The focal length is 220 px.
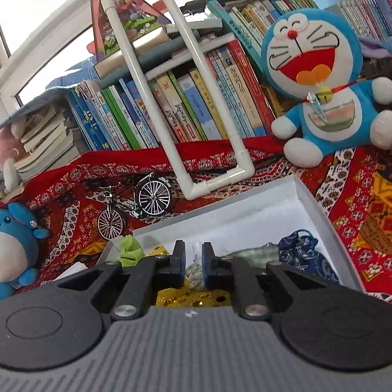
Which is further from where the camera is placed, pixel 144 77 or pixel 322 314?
pixel 144 77

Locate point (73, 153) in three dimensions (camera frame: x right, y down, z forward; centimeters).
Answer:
(-23.8, -8.3, 38.8)

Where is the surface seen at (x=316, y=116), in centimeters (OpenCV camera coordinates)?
(17.9, -11.7, 28.3)

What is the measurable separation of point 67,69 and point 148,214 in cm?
51.6

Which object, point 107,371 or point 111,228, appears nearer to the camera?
point 107,371

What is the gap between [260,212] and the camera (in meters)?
0.285

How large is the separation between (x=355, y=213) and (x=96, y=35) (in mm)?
579

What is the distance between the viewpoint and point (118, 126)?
0.405 meters

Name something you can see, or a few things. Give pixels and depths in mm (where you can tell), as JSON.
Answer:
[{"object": "box", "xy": [315, 205], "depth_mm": 207}, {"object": "blue patterned cloth", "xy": [300, 247], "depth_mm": 179}, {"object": "blue round plush", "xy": [1, 247]}]

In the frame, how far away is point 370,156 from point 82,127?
511 mm

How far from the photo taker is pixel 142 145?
435mm

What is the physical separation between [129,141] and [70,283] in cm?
40.1

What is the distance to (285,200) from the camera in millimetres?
277

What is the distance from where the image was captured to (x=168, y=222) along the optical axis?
319 millimetres

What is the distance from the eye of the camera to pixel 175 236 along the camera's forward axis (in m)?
0.321

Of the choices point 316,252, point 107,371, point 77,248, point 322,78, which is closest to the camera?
point 107,371

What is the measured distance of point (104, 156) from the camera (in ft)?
1.336

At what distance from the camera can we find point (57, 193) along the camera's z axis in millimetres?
407
